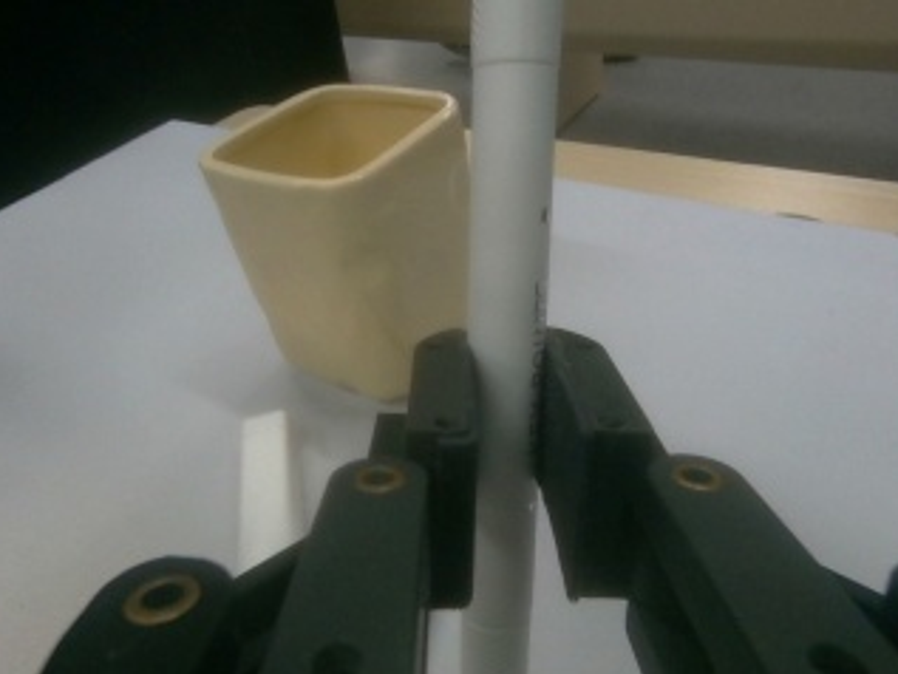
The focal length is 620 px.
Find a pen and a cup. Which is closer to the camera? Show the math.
Pen: pixel (511, 171), depth ≈ 8.6 cm
Cup: pixel (338, 225), depth ≈ 20.9 cm
Comparison: 8.6 < 20.9
Closer to the camera: pen
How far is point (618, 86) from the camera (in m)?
2.31
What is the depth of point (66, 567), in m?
0.23
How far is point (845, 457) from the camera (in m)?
0.23
